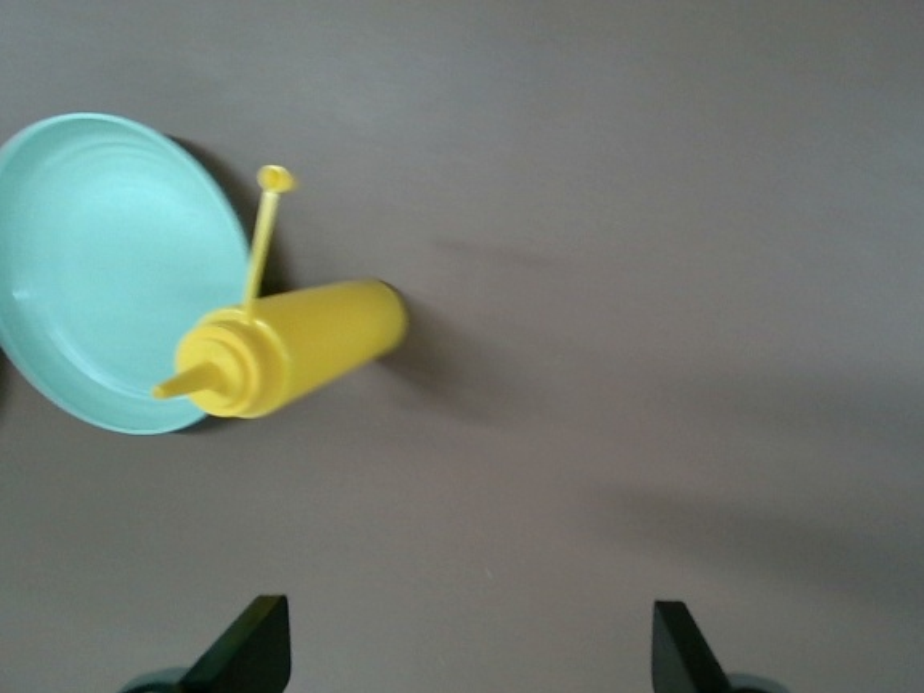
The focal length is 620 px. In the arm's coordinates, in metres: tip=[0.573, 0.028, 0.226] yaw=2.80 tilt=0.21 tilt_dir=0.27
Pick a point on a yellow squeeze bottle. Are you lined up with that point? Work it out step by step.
Yellow squeeze bottle: at (259, 353)
Where the gripper would land: (560, 399)
Error right in the picture ≈ -0.107 m
Error up in the picture ≈ 0.052 m
Picture right, in the arm's axes = (cos(yaw), sin(yaw)) = (cos(2.80), sin(2.80)) = (-0.942, 0.335)
Picture up, in the arm's axes = (-sin(yaw), cos(yaw)) = (-0.335, -0.942)
Move = error right × picture right + error up × picture up = -0.107 × (-0.942, 0.335) + 0.052 × (-0.335, -0.942) = (0.083, -0.085) m
Goal = tip + move = (0.573, 0.028) + (0.083, -0.085) = (0.656, -0.057) m
Distance to move = √(0.083² + (-0.085)²) = 0.119 m
Lined up (within 0.02 m)? 0.119 ≥ 0.02, so no
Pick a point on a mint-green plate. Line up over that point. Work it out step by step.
Mint-green plate: at (122, 241)
Where the gripper would land: (560, 399)
Error right in the picture ≈ -0.287 m
Error up in the picture ≈ 0.096 m
Picture right, in the arm's axes = (cos(yaw), sin(yaw)) = (cos(2.80), sin(2.80)) = (-0.942, 0.335)
Picture up, in the arm's axes = (-sin(yaw), cos(yaw)) = (-0.335, -0.942)
Move = error right × picture right + error up × picture up = -0.287 × (-0.942, 0.335) + 0.096 × (-0.335, -0.942) = (0.238, -0.187) m
Goal = tip + move = (0.573, 0.028) + (0.238, -0.187) = (0.811, -0.159) m
Distance to move = √(0.238² + (-0.187)²) = 0.303 m
Lined up before the move (within 0.02 m)? 0.303 ≥ 0.02, so no
